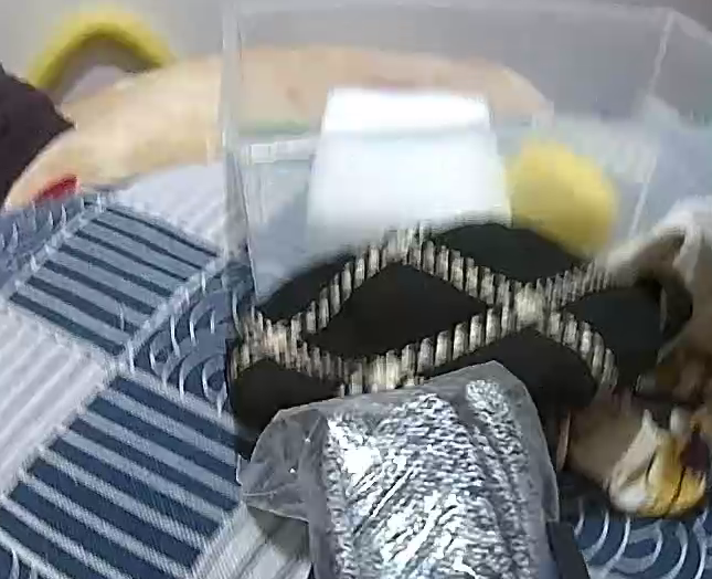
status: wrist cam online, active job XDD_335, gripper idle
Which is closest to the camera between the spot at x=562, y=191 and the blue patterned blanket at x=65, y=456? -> the blue patterned blanket
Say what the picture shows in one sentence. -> A blurry close-up of a black item with a pale criss-cross pattern, a clear container and a shiny silver wrapped object on blue and white patterned fabric.
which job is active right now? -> The active job is XDD_335.
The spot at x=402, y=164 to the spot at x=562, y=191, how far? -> 6.3cm
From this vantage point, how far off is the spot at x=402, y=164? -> 21.7cm
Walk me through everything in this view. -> A clear container stands on a blue and white patterned fabric, with a white item and a yellow item showing around it. In front of it is a black object with a pale criss-cross rope-like pattern, and a shiny silver wrapped thing fills the bottom of the frame. Part of a person's bare skin is blurred in the background, and some brown, white and yellow items sit at the right edge.
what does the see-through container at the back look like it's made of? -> clear plastic
